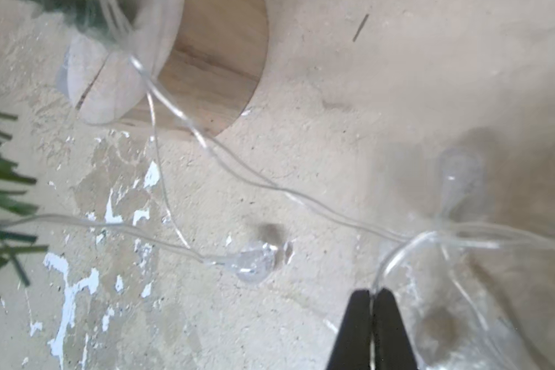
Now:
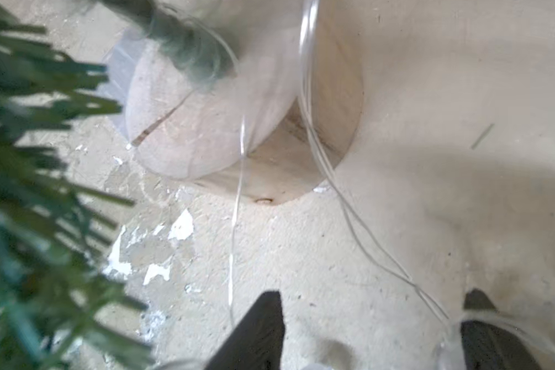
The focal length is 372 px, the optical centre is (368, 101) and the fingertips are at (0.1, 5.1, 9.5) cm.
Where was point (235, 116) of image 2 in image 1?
[139, 60]
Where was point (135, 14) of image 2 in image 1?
out of view
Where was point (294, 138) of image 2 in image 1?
[193, 67]
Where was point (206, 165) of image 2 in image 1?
[125, 105]
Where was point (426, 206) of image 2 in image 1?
[324, 99]
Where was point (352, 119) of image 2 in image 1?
[258, 45]
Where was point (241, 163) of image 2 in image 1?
[148, 96]
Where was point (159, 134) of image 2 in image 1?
[92, 94]
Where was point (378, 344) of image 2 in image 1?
[301, 216]
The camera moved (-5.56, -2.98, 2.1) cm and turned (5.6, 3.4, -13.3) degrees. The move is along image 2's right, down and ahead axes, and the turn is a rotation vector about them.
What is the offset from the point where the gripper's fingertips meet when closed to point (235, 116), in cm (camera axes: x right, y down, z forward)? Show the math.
Match in image 1: (139, 60)
Lens distortion: small
With the camera's turn undone = (139, 60) rotated by (-5.6, -3.4, 13.3) degrees = (123, 40)
Shift in x = 123 - 235 = -112 px
Pixels from centre = 123 - 368 = -245 px
Depth = (focal length × move right - pixels from centre × move ahead) / shift = (372 × (-5.56) - (-245) × 2.1) / (-112) = (-2068.32 - (-514.5)) / (-112) = -1553.82 / (-112) = 13.9 cm
Right of the camera = (x - centre x) × depth / focal length = (235 - 368) × 13.9 / 372 = -5.0 cm
Down from the camera = (y - centre y) × depth / focal length = (116 - 101) × 13.9 / 372 = 0.6 cm
From the fingertips = (right, down, depth) - fingertips = (-5.0, 0.6, 13.9) - (0.1, 5.1, 9.5) = (-5.1, -4.5, 4.4) cm
Between the fingers? no
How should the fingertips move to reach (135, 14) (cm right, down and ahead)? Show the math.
Match in image 1: out of view, so can't triangulate
Depth by eye ≈ 11.9 cm
Right of the camera ≈ -7.5 cm
Down from the camera ≈ -2.6 cm
From the fingertips = (right, down, depth) - fingertips = (-7.5, -2.6, 11.9) - (0.1, 5.1, 9.5) = (-7.6, -7.7, 2.4) cm
Between the fingers? no
